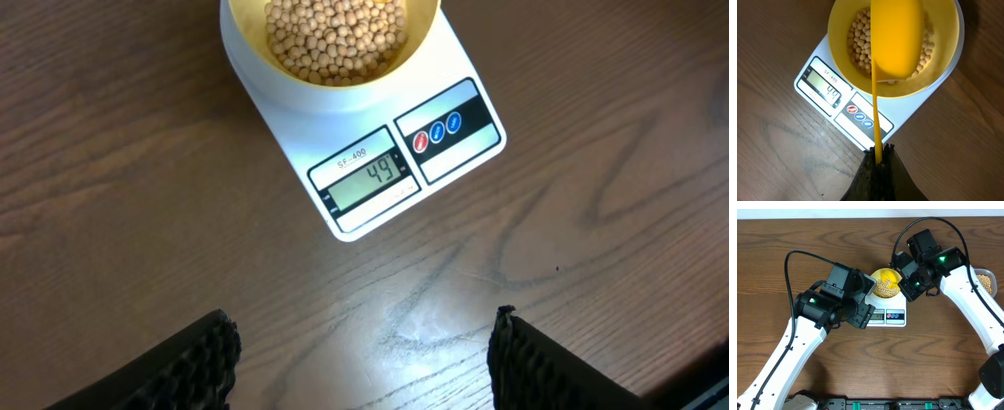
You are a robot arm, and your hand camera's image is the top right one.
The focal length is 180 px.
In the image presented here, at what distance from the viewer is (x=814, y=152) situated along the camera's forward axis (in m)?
0.285

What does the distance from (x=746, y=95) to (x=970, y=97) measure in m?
0.336

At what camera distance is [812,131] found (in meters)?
0.281

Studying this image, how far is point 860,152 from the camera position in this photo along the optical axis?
0.891 feet

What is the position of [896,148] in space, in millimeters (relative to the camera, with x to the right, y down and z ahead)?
(39, 69, 261)

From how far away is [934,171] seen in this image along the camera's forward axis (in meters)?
0.256

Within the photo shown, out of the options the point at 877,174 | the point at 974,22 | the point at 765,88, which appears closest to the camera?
the point at 877,174

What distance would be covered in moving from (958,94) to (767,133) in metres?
0.295

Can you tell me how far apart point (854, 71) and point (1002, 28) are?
0.634 feet

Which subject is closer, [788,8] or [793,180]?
[788,8]

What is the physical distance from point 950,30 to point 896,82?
0.075 m

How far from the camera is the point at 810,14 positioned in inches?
10.15

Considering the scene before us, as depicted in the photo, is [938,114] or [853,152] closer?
[938,114]

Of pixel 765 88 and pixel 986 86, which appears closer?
pixel 986 86

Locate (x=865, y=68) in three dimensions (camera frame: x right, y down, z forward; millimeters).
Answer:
(-6, -35, 200)

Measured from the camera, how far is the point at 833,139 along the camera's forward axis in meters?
0.276

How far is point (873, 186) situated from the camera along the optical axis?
0.202 feet

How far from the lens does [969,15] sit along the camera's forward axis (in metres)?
0.223

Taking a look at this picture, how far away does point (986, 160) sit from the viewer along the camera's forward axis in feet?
0.792

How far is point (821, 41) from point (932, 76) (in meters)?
0.150

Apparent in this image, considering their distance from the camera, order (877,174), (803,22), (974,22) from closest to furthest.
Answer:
(877,174) < (974,22) < (803,22)

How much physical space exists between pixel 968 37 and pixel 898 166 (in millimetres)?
219

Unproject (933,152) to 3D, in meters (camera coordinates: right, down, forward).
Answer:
(0.090, 0.073, 0.253)
